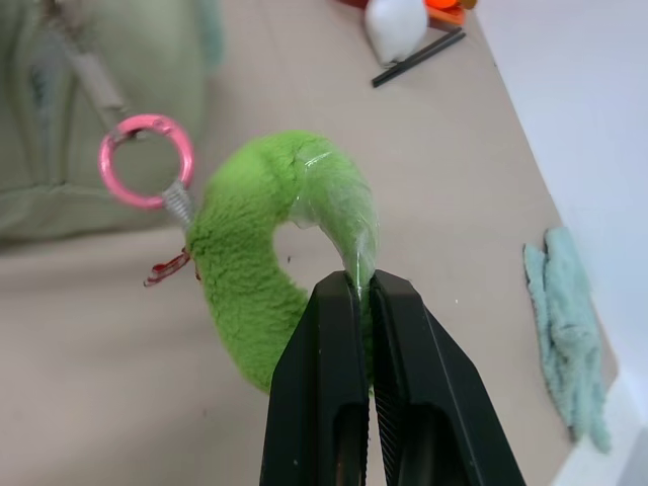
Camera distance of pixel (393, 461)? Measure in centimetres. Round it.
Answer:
7
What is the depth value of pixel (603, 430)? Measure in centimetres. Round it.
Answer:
48
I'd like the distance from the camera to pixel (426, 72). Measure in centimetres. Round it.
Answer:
47
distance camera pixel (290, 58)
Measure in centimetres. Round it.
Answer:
35
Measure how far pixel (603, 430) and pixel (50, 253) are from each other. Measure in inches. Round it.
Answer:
24
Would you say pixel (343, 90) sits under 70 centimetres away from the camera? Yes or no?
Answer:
Yes.
